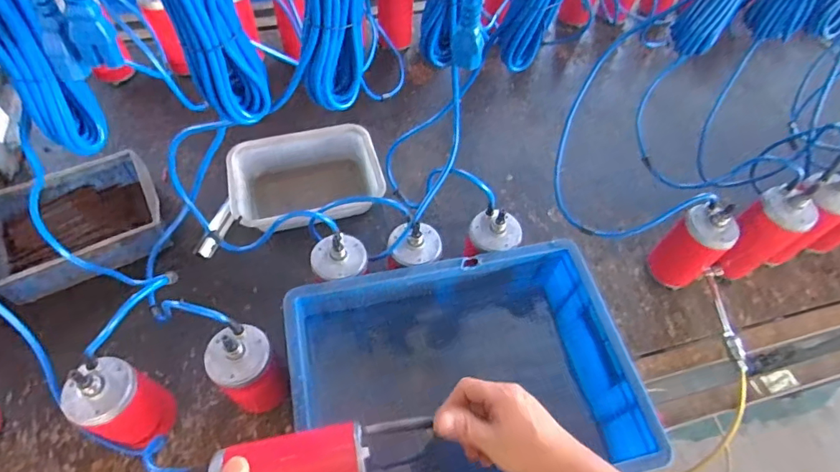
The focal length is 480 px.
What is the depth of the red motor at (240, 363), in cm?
60.8
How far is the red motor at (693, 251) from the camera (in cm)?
75.3
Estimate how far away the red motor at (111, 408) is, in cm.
58.2
